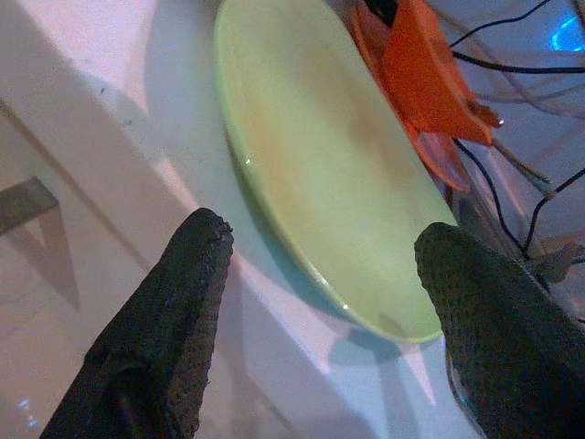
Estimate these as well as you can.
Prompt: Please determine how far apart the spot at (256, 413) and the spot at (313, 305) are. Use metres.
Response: approximately 0.070 m

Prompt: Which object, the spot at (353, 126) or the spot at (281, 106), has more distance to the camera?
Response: the spot at (353, 126)

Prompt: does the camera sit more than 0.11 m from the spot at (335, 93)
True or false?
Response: true

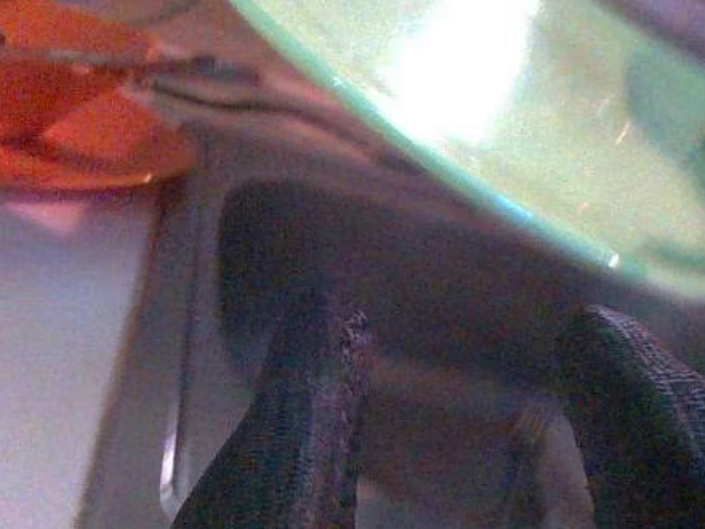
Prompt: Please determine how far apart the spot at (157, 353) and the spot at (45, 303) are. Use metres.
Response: approximately 0.047 m

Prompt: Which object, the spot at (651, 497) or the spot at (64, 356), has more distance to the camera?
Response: the spot at (64, 356)

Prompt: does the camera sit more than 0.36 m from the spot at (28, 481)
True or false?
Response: false

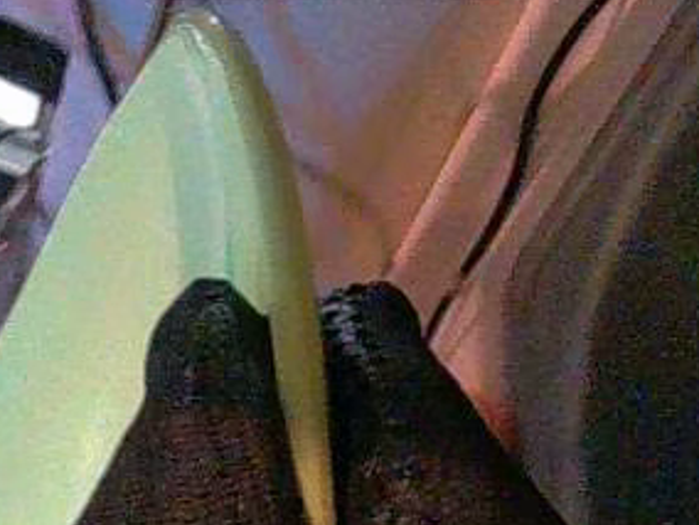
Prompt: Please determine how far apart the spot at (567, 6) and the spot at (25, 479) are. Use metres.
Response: approximately 0.314 m

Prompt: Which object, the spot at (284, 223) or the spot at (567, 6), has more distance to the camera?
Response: the spot at (567, 6)

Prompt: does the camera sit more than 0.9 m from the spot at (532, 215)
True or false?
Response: false

